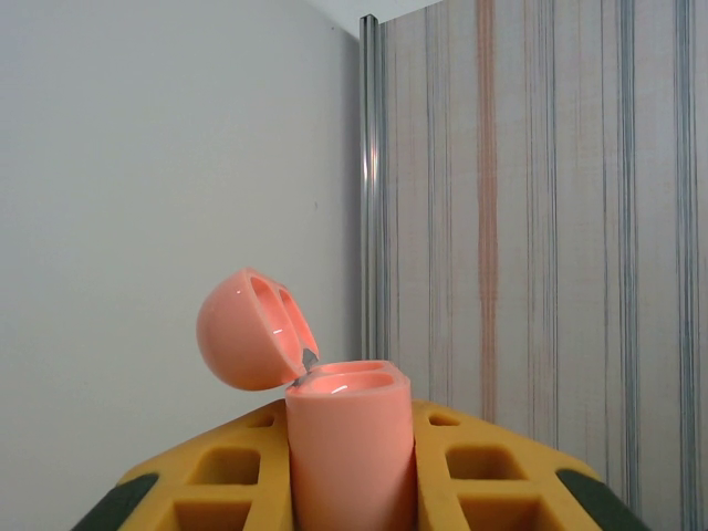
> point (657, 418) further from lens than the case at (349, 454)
Yes
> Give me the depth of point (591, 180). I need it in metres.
That's 0.71 m.
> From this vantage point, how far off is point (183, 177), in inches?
The camera is 26 in from point (183, 177).
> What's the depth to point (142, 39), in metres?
Somewhere near 0.61 m.
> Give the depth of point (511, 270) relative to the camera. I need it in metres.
0.79 m from the camera.
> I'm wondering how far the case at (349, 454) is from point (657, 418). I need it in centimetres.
79 cm or so.
